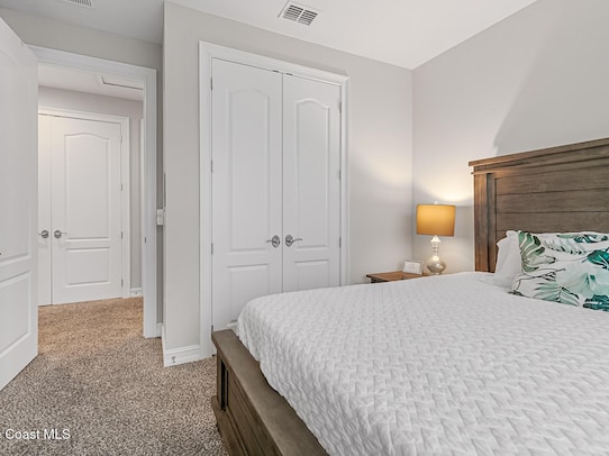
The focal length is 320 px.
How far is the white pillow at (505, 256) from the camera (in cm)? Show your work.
Edge pixels: (512, 230), (506, 287)
Physical size ≈ 36.0 cm
Size in pixels = √((512 - 506)² + (287 - 230)²) = 57 px
Distance from the camera = focal length × physical size / size in pixels = 320 × 36.0 / 57 = 202.1 cm
